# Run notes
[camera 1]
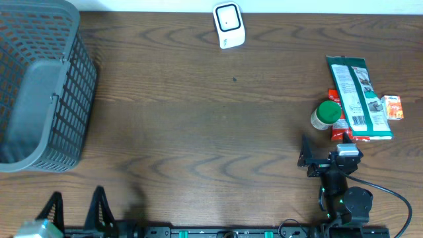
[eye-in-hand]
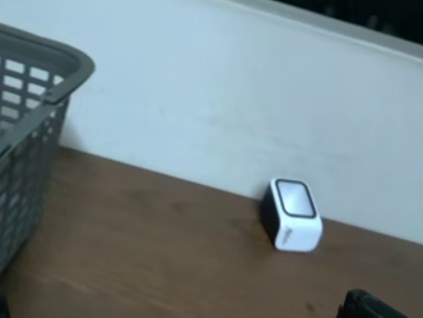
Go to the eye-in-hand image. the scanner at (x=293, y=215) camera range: 0.758m.
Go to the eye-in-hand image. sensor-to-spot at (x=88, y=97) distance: 0.781m.
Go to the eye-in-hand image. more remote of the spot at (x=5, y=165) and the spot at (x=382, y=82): The spot at (x=382, y=82).
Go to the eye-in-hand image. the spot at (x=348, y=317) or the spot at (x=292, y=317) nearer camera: The spot at (x=348, y=317).
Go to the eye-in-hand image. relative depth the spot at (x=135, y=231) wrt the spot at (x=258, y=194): -0.195m.
